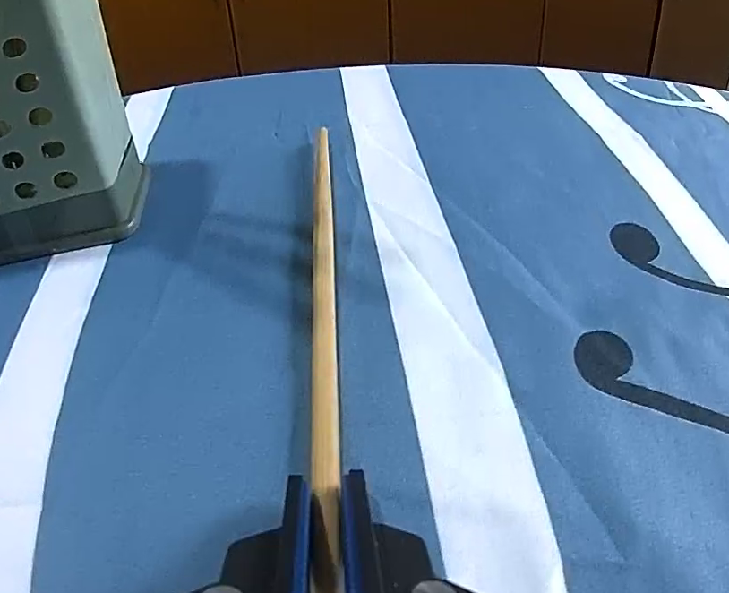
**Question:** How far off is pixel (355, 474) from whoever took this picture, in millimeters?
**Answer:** 115

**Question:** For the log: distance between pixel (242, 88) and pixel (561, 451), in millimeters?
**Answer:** 265

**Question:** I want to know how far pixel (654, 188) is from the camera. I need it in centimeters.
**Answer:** 23.1

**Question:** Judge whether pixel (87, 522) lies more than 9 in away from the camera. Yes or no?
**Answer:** no

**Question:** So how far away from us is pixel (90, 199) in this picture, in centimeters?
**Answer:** 19.1

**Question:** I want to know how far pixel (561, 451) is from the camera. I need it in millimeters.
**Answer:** 134

